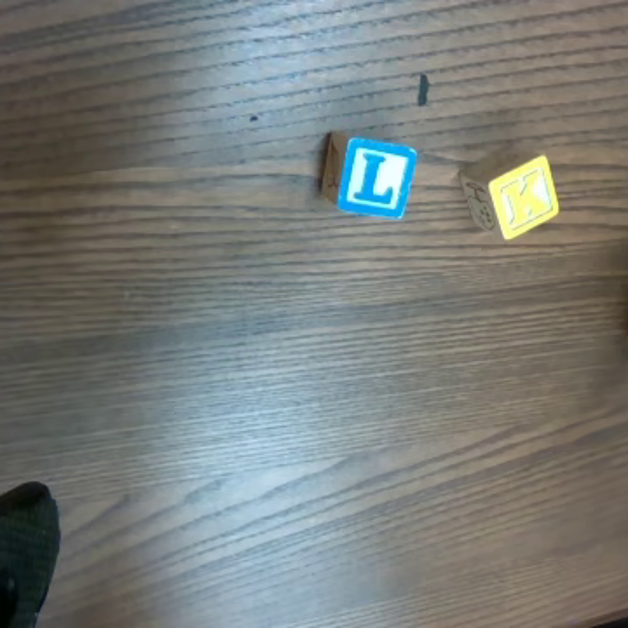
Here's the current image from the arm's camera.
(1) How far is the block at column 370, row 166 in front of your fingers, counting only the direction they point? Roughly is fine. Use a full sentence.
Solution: Only counting the approach direction, the block at column 370, row 166 is forward of the fingertip plane by 16 centimetres.
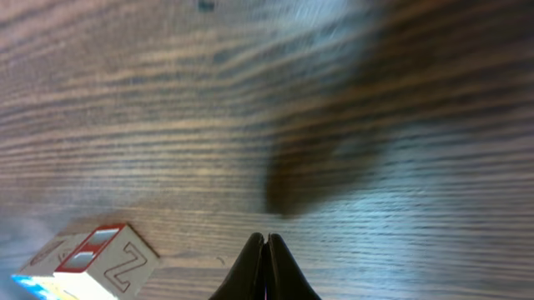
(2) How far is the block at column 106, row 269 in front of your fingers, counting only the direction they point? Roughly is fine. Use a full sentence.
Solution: Only counting the approach direction, the block at column 106, row 269 is forward of the fingertip plane by 2 centimetres.
